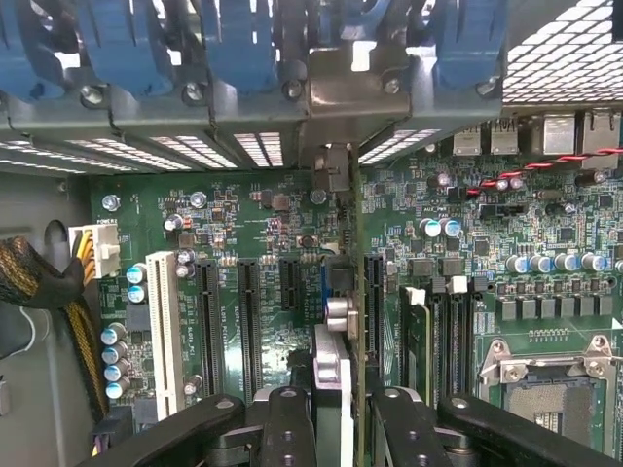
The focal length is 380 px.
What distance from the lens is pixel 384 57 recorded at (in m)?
0.08

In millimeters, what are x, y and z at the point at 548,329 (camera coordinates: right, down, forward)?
(126, 48, 202)

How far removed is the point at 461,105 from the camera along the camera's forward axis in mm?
81

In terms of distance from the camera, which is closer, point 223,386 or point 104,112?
point 104,112

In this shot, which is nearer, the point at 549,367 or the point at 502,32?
the point at 502,32

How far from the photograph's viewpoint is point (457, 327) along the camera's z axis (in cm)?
19.7

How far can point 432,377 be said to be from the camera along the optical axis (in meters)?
0.20

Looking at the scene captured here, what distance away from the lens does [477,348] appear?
0.20m

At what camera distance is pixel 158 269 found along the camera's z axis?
17.6 cm

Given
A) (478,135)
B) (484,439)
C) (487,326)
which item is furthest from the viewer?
(487,326)

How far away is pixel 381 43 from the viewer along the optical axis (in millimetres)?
77

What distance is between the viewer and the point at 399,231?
193mm

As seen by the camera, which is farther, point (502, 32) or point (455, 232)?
point (455, 232)

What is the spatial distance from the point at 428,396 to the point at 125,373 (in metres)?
0.15

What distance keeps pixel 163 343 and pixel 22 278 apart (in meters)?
0.07

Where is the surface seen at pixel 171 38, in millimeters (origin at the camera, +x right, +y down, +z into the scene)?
(-26, -38, 72)

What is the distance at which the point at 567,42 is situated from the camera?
97 mm

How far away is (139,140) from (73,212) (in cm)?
11.1

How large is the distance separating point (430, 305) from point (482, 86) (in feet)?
0.43

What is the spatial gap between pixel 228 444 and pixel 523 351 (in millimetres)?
172

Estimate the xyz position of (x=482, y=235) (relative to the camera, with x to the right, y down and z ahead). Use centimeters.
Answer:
(8.8, -0.1, 19.6)

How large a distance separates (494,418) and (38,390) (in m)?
0.17

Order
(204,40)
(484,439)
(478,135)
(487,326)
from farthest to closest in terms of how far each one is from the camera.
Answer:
1. (487,326)
2. (478,135)
3. (484,439)
4. (204,40)
